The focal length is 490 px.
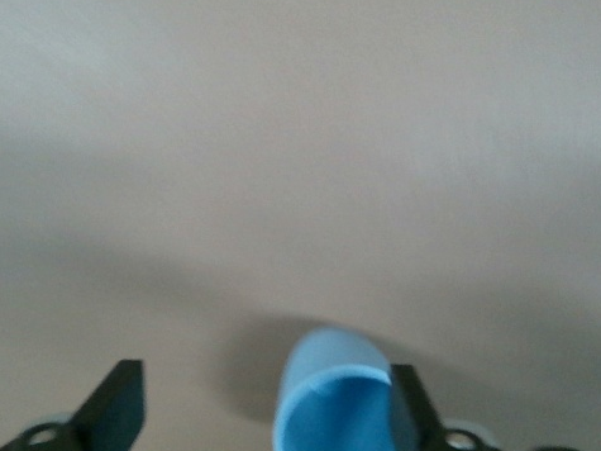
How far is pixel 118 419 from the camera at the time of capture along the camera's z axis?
133 millimetres

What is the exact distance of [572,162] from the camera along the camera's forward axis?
13.15 inches

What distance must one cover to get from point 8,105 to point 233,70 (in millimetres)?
152

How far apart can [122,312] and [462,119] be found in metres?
0.27

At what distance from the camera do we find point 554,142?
33.2cm

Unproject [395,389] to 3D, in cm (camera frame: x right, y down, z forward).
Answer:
(2.8, 4.8, 14.4)

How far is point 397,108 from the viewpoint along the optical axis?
1.074 ft

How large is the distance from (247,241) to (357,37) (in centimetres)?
15.5

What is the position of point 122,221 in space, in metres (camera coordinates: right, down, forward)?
(-0.122, -0.003, 0.333)

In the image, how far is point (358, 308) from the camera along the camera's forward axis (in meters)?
0.34

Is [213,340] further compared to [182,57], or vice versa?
[213,340]

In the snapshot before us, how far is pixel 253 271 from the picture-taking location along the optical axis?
0.34 metres

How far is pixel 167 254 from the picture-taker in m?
0.34

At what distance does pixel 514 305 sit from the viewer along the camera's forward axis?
0.34 m

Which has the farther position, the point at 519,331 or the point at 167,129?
the point at 519,331

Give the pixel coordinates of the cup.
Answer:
(332,435)

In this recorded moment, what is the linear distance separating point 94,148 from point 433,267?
24.5 centimetres
